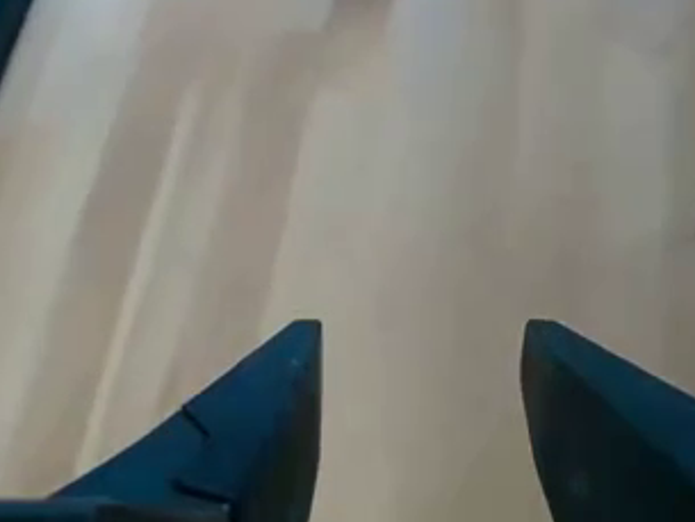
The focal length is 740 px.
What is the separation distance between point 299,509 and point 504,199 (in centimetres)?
39.7

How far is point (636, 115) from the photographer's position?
472 millimetres

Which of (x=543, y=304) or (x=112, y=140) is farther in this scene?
(x=112, y=140)

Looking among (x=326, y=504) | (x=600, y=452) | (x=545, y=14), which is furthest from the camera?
(x=545, y=14)

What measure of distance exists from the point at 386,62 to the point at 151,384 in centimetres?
26.6

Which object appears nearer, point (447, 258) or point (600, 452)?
point (600, 452)

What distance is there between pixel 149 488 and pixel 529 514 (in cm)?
37.9

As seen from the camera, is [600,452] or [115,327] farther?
[115,327]

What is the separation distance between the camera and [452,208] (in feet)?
1.54

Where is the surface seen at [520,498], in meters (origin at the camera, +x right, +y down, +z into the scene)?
(0.094, 0.128, 0.406)

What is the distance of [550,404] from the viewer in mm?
91

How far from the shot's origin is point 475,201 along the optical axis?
46.8 cm

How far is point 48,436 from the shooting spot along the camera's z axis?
0.46 meters

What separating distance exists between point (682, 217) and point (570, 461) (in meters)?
0.41

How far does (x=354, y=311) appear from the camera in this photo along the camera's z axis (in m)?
0.46

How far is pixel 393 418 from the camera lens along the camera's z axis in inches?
16.93

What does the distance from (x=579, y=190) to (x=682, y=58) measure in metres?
0.12

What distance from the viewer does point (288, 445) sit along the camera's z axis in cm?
8.0

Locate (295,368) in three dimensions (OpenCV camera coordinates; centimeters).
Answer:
(-0.6, 1.2, 8.7)

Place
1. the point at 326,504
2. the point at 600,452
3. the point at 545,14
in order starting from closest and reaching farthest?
the point at 600,452, the point at 326,504, the point at 545,14

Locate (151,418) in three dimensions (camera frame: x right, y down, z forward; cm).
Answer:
(-11.9, 9.5, 45.2)

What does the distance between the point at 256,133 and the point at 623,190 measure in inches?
9.64

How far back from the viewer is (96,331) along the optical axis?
1.563 feet
